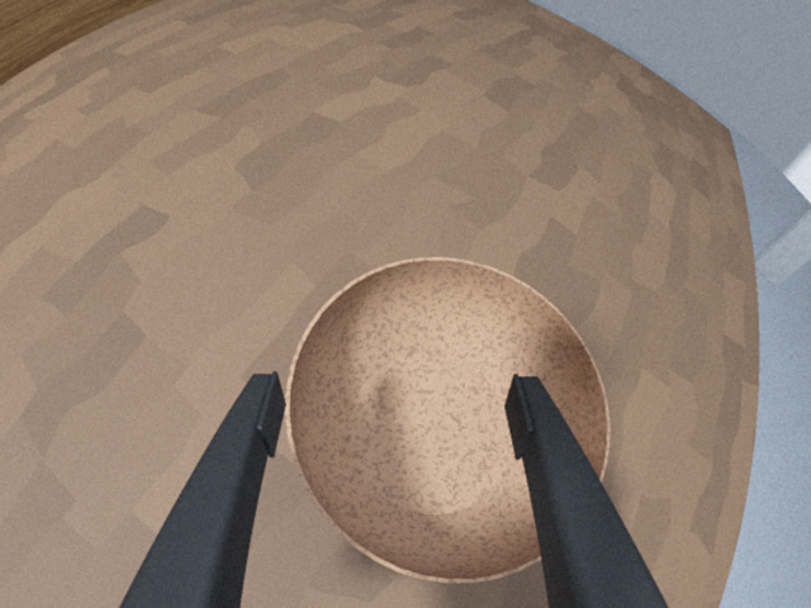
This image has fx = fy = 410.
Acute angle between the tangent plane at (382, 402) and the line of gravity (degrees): 90 deg
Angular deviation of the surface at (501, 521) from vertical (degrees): 43 deg
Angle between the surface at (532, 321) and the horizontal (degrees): 79 deg
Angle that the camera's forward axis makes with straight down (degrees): 32 deg
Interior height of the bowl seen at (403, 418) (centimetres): 5 centimetres
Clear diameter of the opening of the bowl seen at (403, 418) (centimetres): 14 centimetres
